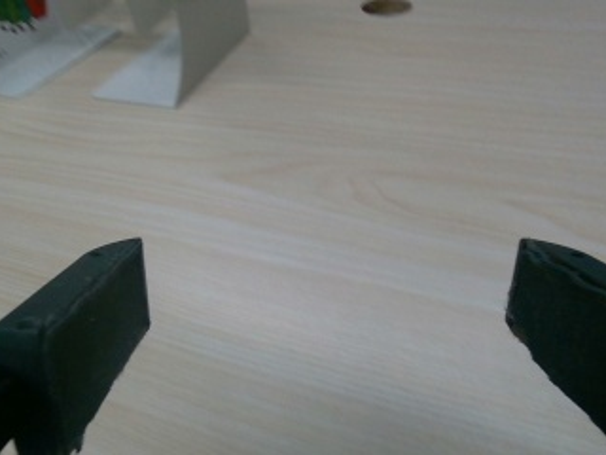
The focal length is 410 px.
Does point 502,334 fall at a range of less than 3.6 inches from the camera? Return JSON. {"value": false}
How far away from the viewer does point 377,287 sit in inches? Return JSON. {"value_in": 7.3}
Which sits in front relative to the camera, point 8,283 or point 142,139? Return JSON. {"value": "point 8,283"}
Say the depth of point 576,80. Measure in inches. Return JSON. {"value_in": 11.4}
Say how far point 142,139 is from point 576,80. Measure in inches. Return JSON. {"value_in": 11.9}
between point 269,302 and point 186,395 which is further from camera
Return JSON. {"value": "point 269,302"}
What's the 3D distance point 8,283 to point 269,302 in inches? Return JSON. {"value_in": 5.3}
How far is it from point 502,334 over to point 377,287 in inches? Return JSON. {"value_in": 2.1}
